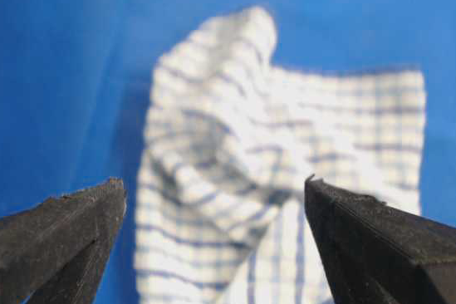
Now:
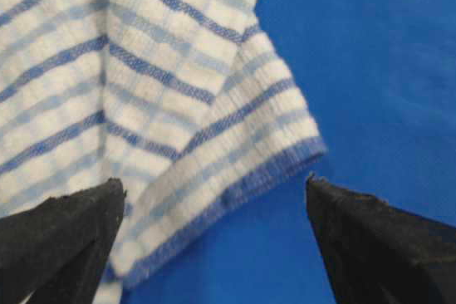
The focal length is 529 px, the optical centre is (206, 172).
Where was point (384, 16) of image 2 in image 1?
hidden
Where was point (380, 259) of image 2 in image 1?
on the gripper
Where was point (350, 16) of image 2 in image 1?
hidden
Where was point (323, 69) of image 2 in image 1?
hidden
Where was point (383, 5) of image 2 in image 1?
hidden
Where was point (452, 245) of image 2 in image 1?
on the gripper
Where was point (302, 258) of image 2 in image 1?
out of view
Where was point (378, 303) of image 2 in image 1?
on the gripper
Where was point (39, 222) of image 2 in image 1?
on the gripper
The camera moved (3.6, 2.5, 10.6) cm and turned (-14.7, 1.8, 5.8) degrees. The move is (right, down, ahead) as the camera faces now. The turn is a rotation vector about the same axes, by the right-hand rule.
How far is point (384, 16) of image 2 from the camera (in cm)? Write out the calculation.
Match in image 1: hidden, so can't triangulate
Estimated depth ~ 21.6 cm
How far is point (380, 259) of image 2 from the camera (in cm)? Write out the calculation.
Match in image 1: it moves with the camera, so can't triangulate
Estimated depth ~ 10.0 cm
